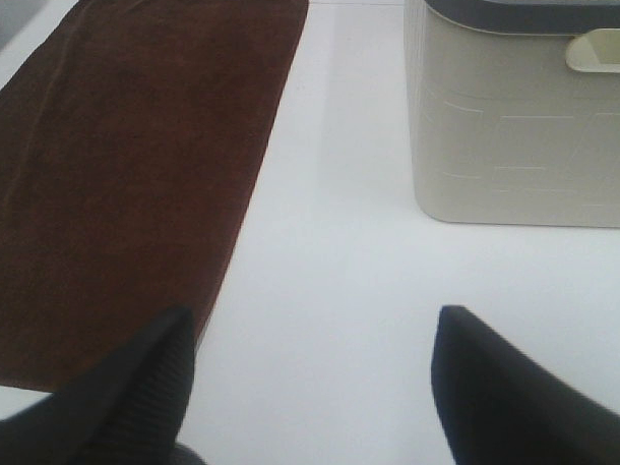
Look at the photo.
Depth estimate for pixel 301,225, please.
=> approximately 17.4 inches
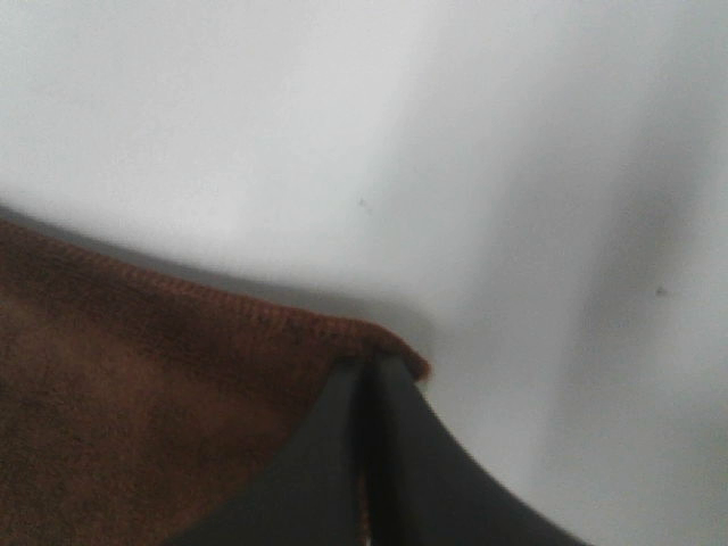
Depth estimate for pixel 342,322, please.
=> approximately 5.5 inches
